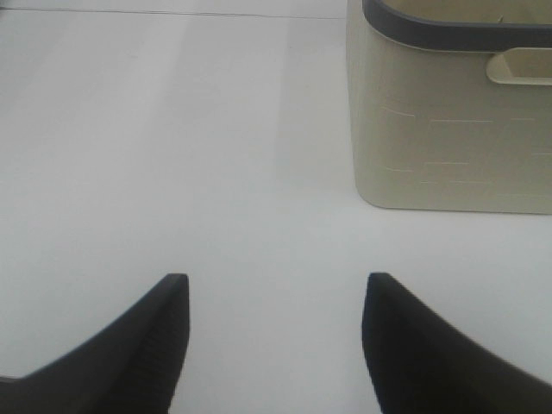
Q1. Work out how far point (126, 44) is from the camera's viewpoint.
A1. 0.642 metres.

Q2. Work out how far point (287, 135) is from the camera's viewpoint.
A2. 0.511 metres.

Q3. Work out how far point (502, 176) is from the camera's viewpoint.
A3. 0.381 metres.

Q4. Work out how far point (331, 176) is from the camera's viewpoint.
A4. 0.469 metres.

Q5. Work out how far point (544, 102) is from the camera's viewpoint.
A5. 0.308 metres.

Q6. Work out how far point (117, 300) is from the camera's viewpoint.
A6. 0.376 metres.

